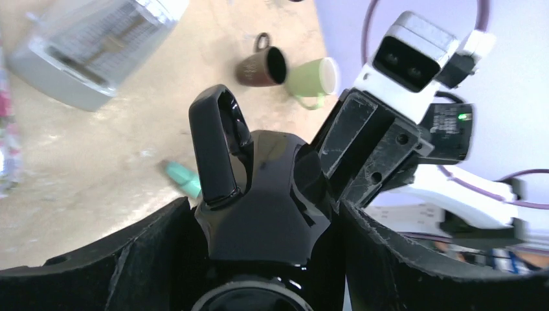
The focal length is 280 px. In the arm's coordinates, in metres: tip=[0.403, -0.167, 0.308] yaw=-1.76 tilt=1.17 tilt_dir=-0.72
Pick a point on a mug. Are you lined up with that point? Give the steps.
Mug: at (261, 70)
Spot straight below the gripper: (83, 188)
Offset right in the picture ~ 0.227 m
Offset up in the picture ~ 0.196 m
Picture right, in the arm's axes = (cos(yaw), sin(yaw)) = (cos(-1.76), sin(-1.76)) = (-0.188, -0.982)
Picture up, in the arm's axes = (-sin(yaw), cos(yaw)) = (0.982, -0.188)
Move = offset right * picture right + offset up * picture up = 0.227 * (-0.188, -0.982) + 0.196 * (0.982, -0.188) = (0.150, -0.260) m
New position = tip + move = (0.403, -0.167) + (0.150, -0.260) = (0.553, -0.427) m
Distance to move = sqrt(0.150**2 + (-0.260)**2) = 0.300 m
Lined up (within 0.02 m)? 0.300 >= 0.02, so no
